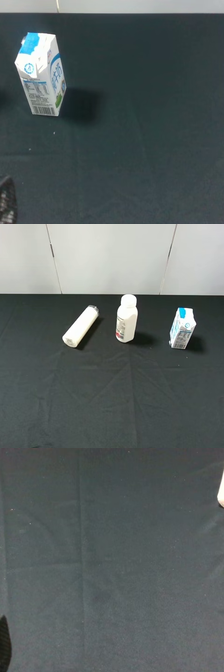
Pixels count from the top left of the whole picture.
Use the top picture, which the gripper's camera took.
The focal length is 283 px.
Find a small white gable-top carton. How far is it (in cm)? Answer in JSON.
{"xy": [39, 75], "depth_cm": 37.8}
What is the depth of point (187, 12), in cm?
65.8
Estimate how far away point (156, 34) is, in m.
0.601
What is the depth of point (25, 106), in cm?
46.2
